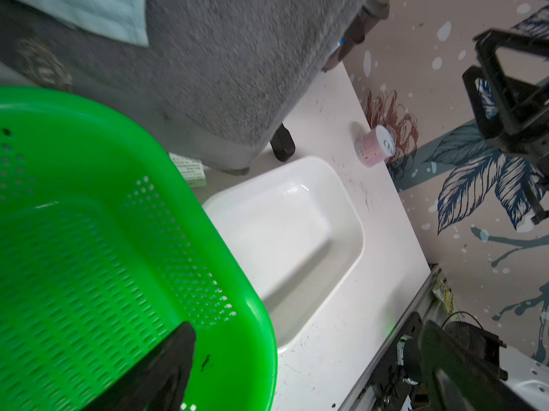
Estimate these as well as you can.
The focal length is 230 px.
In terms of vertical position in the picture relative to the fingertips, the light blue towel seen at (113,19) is further up.
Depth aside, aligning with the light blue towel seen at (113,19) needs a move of 0.13 meters left and 0.12 meters up.
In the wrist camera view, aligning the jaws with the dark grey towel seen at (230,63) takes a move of 0.06 meters left and 0.10 meters up.
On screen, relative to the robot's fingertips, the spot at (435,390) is lower.
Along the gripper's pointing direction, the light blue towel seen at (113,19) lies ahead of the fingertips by 0.13 meters.
